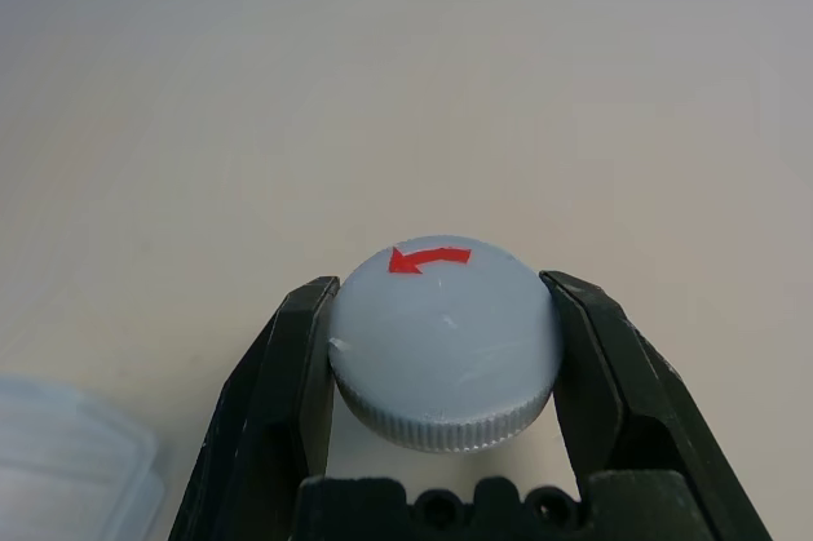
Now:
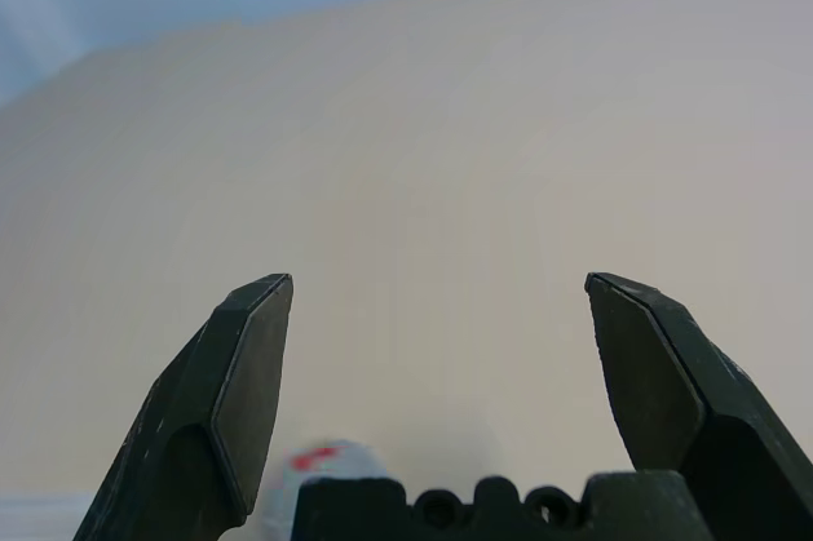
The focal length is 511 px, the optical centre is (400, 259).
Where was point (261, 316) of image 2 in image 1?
on the gripper
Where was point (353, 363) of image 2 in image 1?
hidden
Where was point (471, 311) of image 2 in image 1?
[612, 207]
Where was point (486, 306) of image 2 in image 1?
[633, 203]
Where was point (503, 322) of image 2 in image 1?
[660, 226]
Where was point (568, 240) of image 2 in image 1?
[747, 135]
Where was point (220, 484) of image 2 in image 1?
on the gripper
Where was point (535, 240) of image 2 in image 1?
[699, 130]
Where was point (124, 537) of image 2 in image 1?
on the gripper
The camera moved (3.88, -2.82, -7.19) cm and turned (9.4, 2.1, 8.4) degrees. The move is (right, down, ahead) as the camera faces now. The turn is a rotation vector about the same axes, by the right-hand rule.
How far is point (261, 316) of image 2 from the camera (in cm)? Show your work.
In image 1: it moves with the camera, so can't triangulate
Depth: about 10.3 cm
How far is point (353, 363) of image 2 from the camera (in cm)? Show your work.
In image 1: hidden, so can't triangulate
Depth: about 27.8 cm
